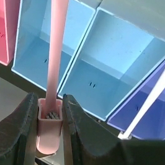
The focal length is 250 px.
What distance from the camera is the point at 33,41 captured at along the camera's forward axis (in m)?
0.362

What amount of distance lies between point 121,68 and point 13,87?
0.292 meters

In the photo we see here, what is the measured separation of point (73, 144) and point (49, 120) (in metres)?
0.063

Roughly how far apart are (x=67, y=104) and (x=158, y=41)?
0.196 metres

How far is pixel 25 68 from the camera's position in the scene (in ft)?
1.136

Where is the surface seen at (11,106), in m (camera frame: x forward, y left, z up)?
(0.648, 0.192, -0.066)

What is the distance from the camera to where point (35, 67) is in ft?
1.156

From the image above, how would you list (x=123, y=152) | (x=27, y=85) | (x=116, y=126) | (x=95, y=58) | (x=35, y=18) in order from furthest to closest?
(x=27, y=85) → (x=95, y=58) → (x=116, y=126) → (x=35, y=18) → (x=123, y=152)

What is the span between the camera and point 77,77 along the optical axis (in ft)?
1.186

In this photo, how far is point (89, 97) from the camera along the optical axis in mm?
352

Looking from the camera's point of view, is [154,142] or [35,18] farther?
[35,18]

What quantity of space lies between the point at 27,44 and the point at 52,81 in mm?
229

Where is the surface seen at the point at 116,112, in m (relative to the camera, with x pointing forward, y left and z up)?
(0.323, -0.043, -0.037)

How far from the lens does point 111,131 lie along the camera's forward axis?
51.9 cm

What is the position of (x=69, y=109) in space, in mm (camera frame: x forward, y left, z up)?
(110, 6, -12)

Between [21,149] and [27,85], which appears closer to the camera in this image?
[21,149]

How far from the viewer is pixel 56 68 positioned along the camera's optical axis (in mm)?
120

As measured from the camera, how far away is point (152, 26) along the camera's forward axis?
0.705 feet

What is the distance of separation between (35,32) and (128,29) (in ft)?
0.427

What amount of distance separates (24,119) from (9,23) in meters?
0.211

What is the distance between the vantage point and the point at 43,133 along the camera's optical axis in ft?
0.445

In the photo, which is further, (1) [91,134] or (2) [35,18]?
(2) [35,18]

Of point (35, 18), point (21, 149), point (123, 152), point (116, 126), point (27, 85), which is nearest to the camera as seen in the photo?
point (123, 152)
